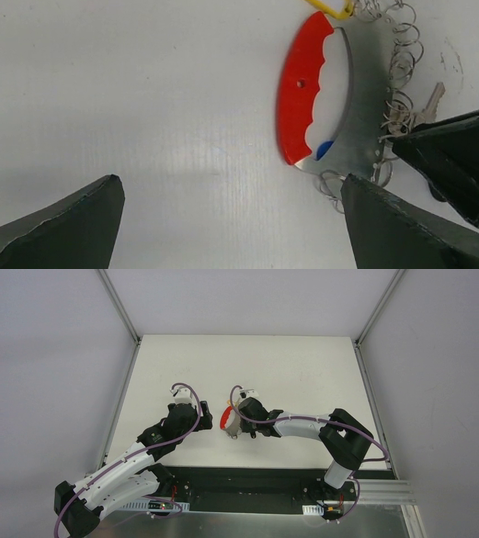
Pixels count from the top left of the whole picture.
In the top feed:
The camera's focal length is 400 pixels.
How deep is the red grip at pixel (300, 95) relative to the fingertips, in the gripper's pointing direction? 5.0 inches.
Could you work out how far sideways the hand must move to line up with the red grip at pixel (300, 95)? 1.8 inches right.
